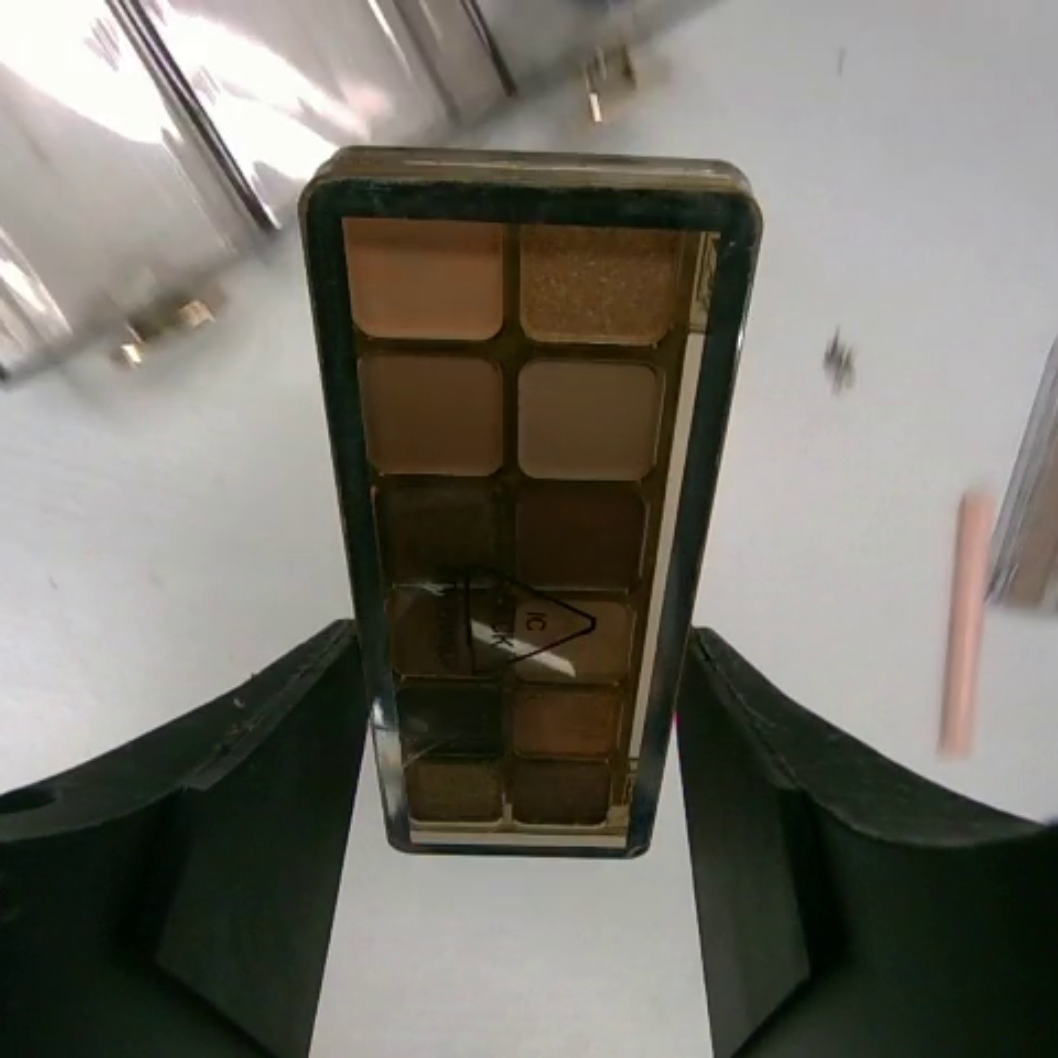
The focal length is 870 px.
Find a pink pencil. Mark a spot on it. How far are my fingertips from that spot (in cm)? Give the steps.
Where the fingertips would meet: pixel (519, 640), depth ≈ 14.9 cm
Pink pencil: pixel (979, 508), depth ≈ 39.5 cm
Forward = object depth - fingertip depth = 39.5 - 14.9 = 24.6 cm
Right of the fingertips ≈ 20.3 cm
Down from the fingertips ≈ -3.3 cm
Distance = √(forward² + right² + down²) = √(24.6² + 20.3² + (-3.3)²) = 32.1 cm
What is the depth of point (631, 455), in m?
0.118
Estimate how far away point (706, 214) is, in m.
0.097
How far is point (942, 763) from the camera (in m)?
0.429
